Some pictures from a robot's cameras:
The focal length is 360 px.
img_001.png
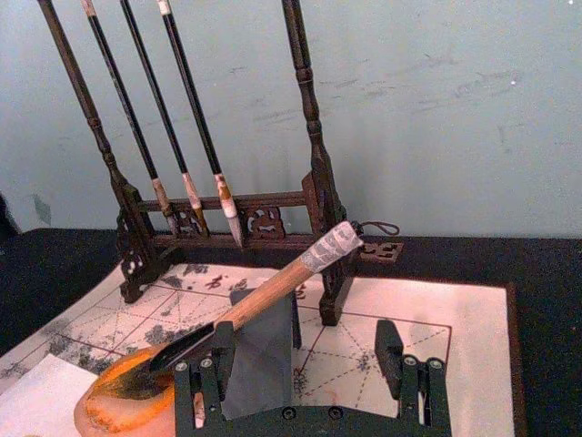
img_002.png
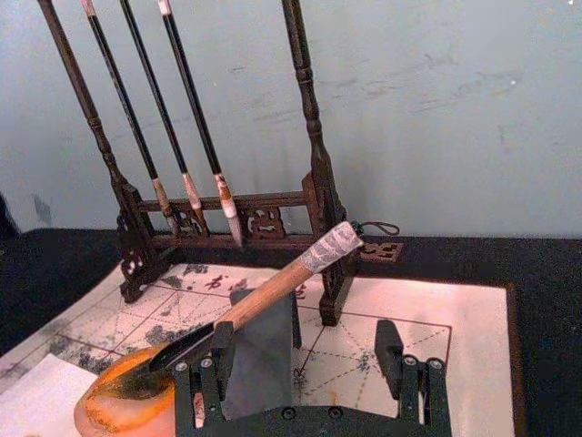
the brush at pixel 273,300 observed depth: 0.203 metres
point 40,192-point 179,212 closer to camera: point 179,212
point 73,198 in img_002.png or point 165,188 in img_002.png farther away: point 73,198 in img_002.png
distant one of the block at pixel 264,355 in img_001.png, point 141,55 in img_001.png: point 141,55 in img_001.png
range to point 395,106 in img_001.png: 0.360 metres
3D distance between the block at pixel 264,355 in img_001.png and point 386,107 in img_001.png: 0.272 metres
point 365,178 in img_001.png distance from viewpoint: 0.412 metres
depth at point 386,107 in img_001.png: 0.364 metres
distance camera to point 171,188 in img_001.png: 0.559 metres
